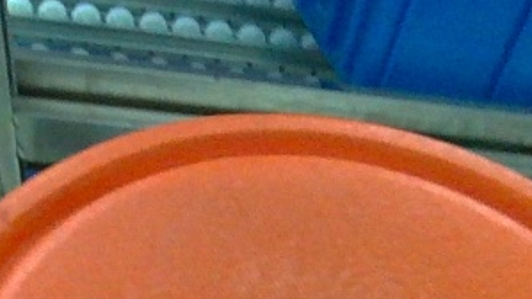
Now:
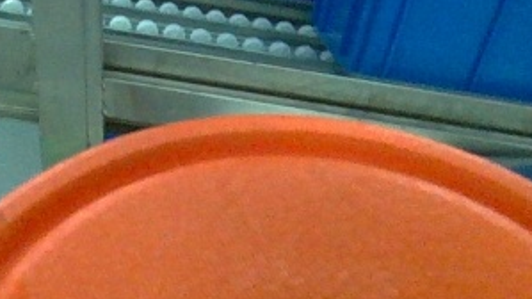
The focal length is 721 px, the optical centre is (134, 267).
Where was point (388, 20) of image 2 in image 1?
[390, 10]
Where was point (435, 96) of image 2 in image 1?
[450, 111]
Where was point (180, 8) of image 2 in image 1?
out of view
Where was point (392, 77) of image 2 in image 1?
[393, 81]
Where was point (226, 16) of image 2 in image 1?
out of view
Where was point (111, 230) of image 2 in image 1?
moved
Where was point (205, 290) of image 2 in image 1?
moved
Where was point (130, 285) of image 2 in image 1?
moved
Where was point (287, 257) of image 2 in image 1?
moved
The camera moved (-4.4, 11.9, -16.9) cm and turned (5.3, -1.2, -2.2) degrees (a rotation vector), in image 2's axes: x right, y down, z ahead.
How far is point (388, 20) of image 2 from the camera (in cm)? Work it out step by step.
Match in image 1: (390, 10)
Lens distortion: small
With the camera's turn undone = (390, 10) rotated by (-5.3, 1.2, 2.2) degrees = (408, 91)
Parallax in y = 91 − 20 = 71 px
Pixels from centre = 91 − 267 = -176 px
Depth = (focal length × move down − pixels from centre × move ahead) ÷ parallax = (721 × 11.9 − (-176) × (-16.9)) ÷ 71 = (8579.9 − 2974.4) ÷ 71 = 5605.5 ÷ 71 = 79.0 cm
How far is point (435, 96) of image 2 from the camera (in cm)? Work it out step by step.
Match in image 1: (450, 111)
Lens distortion: small
With the camera's turn undone = (450, 111) rotated by (-5.3, 1.2, 2.2) degrees = (468, 191)
Parallax in y = 191 − 96 = 95 px
Pixels from centre = 191 − 267 = -76 px
Depth = (focal length × move down − pixels from centre × move ahead) ÷ parallax = (721 × 11.9 − (-76) × (-16.9)) ÷ 95 = (8579.9 − 1284.4) ÷ 95 = 7295.5 ÷ 95 = 76.8 cm
